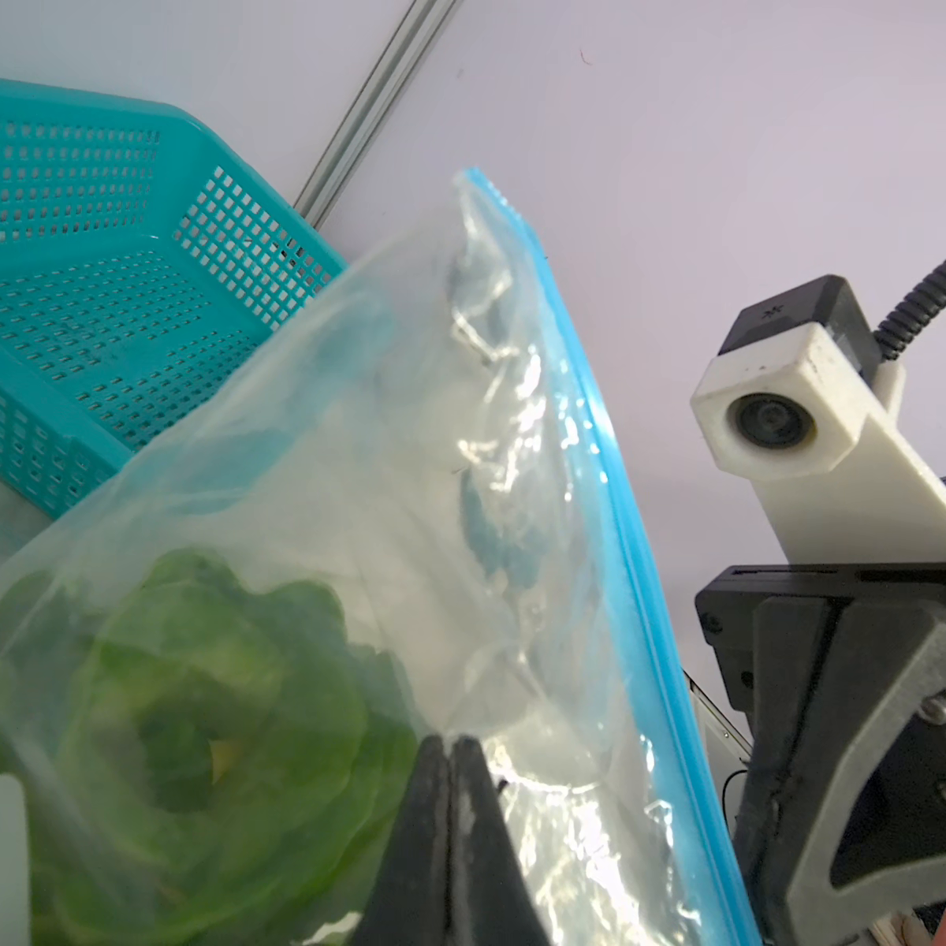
**Question:** Find the offset of the blue zip strip at pixel (x=719, y=881) from the fingertip point, expressed in the gripper frame.
**Answer:** Right: 5.0 centimetres, down: 2.4 centimetres and back: 0.5 centimetres

